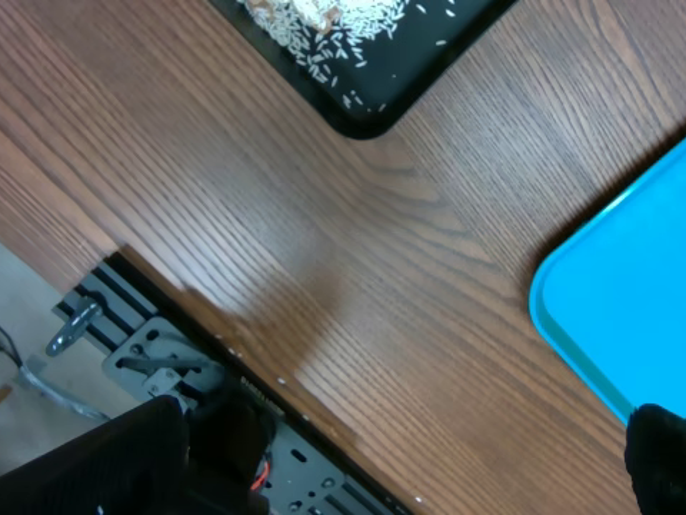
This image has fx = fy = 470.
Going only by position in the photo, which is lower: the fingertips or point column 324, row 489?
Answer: point column 324, row 489
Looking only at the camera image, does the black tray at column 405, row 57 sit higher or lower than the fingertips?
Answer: higher
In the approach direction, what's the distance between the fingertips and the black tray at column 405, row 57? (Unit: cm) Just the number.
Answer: 25.2
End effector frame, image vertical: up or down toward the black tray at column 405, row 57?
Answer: up
